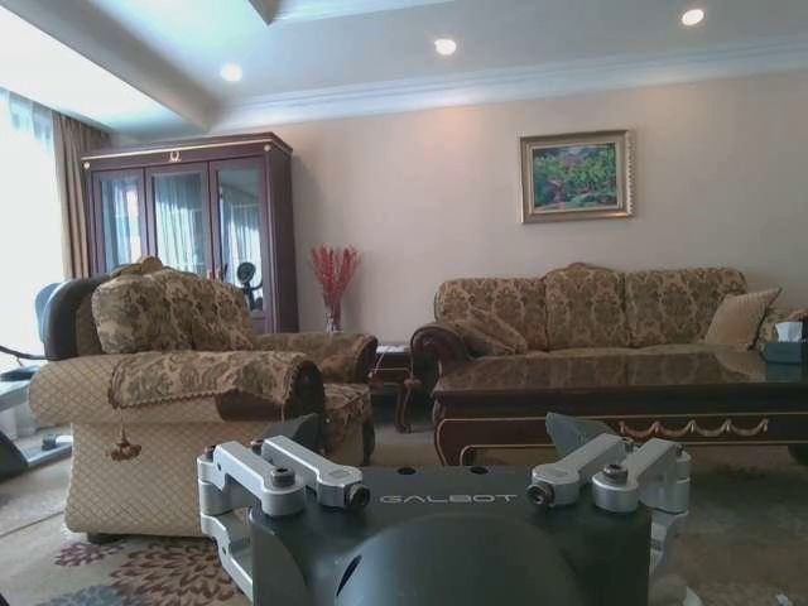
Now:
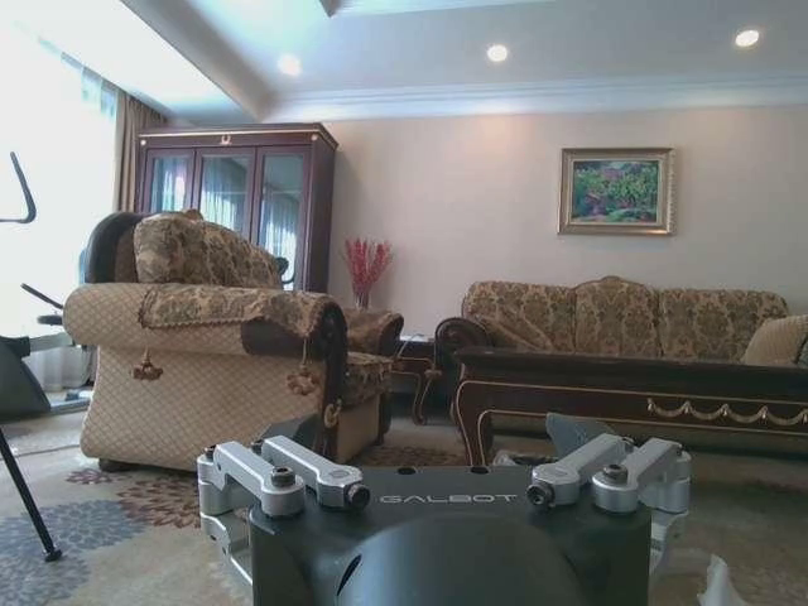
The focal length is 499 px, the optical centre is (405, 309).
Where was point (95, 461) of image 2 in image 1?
[83, 535]
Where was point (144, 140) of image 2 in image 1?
[87, 163]
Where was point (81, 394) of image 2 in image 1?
[58, 440]
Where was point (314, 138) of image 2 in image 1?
[267, 148]
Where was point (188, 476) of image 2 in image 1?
[181, 540]
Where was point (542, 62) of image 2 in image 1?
[492, 51]
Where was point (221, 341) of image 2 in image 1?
[197, 413]
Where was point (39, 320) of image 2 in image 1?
[3, 377]
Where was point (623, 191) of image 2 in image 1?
[582, 176]
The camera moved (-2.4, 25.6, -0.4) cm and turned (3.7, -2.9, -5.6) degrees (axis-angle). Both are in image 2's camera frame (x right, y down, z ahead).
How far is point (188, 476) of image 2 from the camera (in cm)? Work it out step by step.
Same point in image 1: (181, 540)
Lens distortion: small
Without the rotation = (181, 540) rotated by (-3.7, 2.9, 5.6) degrees = (181, 552)
Disparity in y = 552 - 476 = 76 px
Pixels from centre = 552 - 309 = 243 px
Depth = (focal length * move down - pixels from centre * move ahead) / disparity = (499 * 25.6 - 243 * (-0.4)) / 76 = (12774.4 - (-97.2)) / 76 = 12871.6 / 76 = 169.4 cm
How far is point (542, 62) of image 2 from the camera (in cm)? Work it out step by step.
Same point in image 1: (492, 51)
Lens distortion: small
Without the rotation = (492, 51) rotated by (-3.7, 2.9, 5.6) degrees = (538, 99)
Disparity in y = 99 - 62 = 37 px
Pixels from centre = 99 - 309 = -210 px
Depth = (focal length * move down - pixels from centre * move ahead) / disparity = (499 * 25.6 - (-210) * (-0.4)) / 37 = (12774.4 - 84) / 37 = 12690.4 / 37 = 343.0 cm
